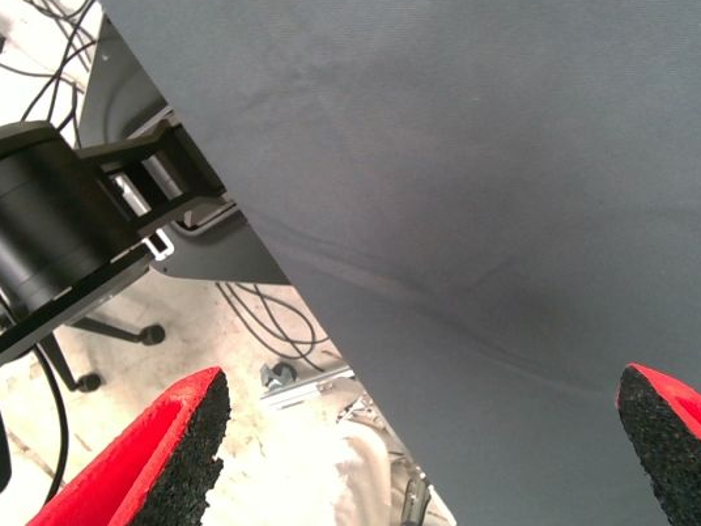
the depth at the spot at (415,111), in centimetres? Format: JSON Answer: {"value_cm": 20.1}
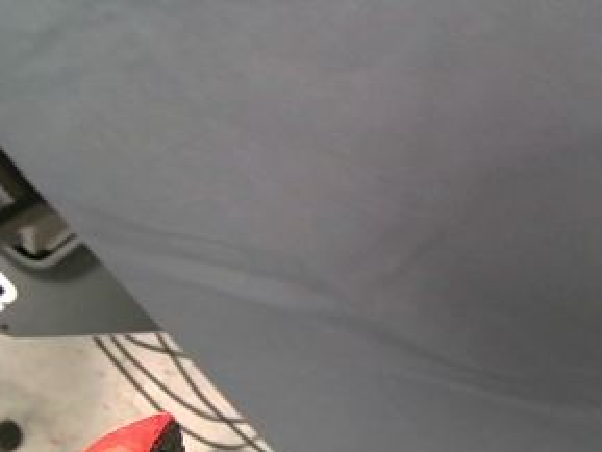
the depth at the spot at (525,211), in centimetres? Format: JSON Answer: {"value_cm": 23.0}
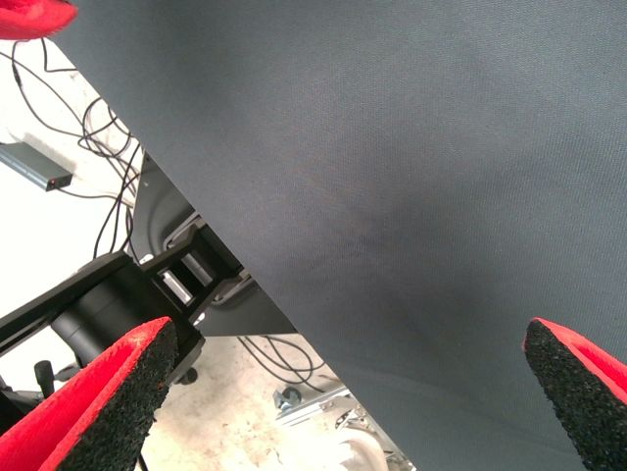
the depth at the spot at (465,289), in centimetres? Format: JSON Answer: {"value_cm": 19.3}
